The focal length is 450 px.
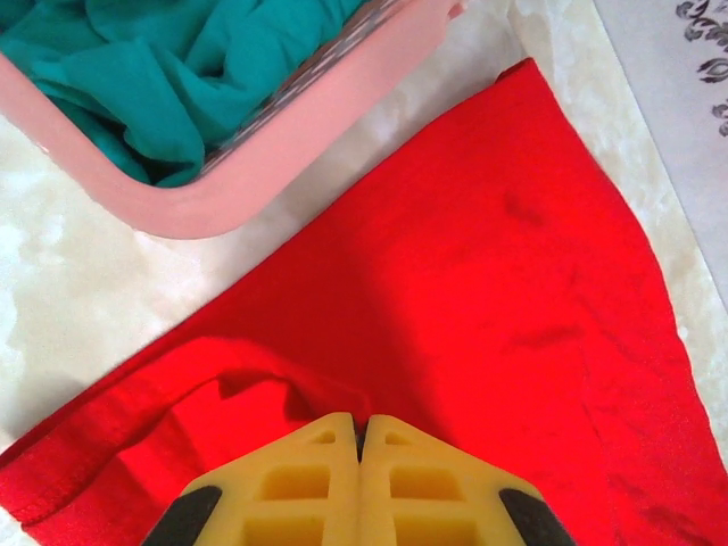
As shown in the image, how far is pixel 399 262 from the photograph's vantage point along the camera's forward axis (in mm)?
198

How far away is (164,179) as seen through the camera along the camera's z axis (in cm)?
10.0

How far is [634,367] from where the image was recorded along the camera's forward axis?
0.916 ft

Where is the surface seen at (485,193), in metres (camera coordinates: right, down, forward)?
(0.062, -0.040, 0.215)

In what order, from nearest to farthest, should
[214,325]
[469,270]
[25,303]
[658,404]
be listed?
[25,303] < [214,325] < [469,270] < [658,404]

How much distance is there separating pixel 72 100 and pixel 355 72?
0.189 ft

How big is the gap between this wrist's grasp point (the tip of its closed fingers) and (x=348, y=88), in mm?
74

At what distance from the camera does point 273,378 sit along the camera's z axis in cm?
17.6

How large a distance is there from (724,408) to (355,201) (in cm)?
35.2

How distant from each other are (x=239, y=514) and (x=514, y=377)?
20.1 cm

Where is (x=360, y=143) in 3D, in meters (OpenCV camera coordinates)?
(0.001, -0.056, 0.187)

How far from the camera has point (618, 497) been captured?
28.0 cm

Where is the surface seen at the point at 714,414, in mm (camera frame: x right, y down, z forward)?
(273, 105, 337)

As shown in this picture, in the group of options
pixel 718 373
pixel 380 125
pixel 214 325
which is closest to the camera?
pixel 214 325

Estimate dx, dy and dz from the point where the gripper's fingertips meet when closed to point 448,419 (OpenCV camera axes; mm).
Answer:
(44, 34, 122)

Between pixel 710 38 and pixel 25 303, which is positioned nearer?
pixel 25 303

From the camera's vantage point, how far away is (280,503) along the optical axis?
0.198 feet

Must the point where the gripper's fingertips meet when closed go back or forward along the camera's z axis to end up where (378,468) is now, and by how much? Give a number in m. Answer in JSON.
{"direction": "back", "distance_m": 0.024}

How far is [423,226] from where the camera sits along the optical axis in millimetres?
202

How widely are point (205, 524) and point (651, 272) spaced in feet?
0.988

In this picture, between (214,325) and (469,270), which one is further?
(469,270)

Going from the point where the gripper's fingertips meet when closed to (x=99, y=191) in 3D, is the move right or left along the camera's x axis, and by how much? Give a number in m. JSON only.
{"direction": "left", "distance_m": 0.044}

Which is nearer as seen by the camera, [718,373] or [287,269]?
[287,269]

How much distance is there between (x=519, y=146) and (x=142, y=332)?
0.185 metres

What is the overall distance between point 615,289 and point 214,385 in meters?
0.231

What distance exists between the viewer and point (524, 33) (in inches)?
8.84

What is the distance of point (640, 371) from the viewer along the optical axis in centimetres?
28.3
